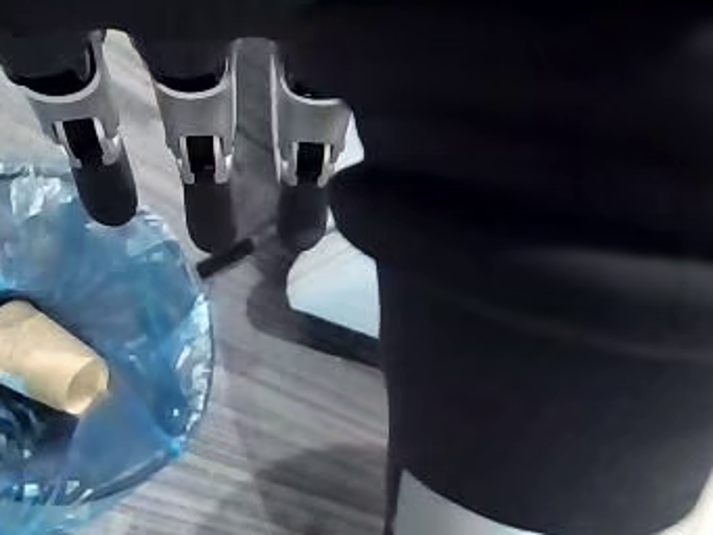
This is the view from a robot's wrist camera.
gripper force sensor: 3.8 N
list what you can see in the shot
There's a blue plastic liner with a tan tube-like object in it, a white object, a grey streaked surface, and dark gripper parts with three fingers.

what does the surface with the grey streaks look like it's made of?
wood or wood-look laminate

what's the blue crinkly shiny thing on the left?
a plastic bag or liner

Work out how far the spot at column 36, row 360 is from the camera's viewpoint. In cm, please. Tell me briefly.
Somewhere near 47.2 centimetres.

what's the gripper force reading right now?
The gripper force sensor reads 3.8 N.

